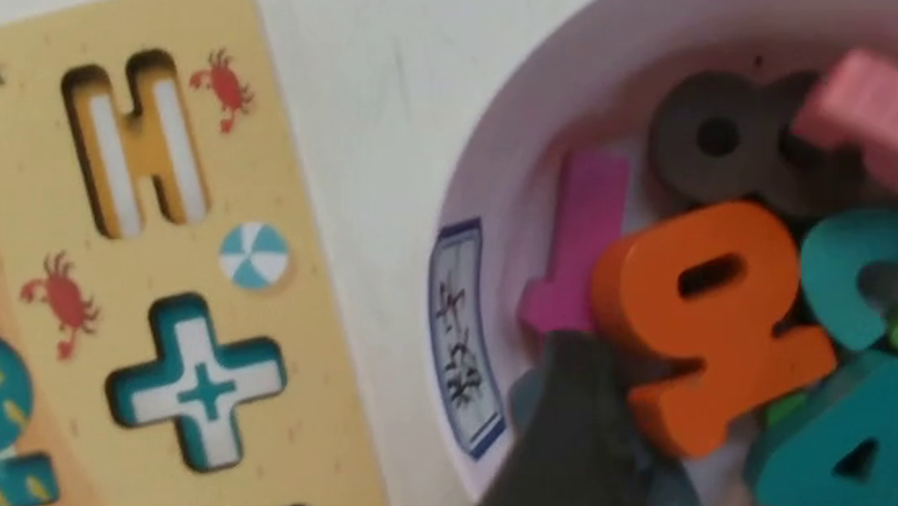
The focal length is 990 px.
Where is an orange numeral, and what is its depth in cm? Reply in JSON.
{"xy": [718, 318], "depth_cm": 17.0}
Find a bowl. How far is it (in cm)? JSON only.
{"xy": [504, 121], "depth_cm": 15.9}
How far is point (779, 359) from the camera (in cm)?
17.1
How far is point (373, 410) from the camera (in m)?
0.188
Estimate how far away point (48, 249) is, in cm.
19.2
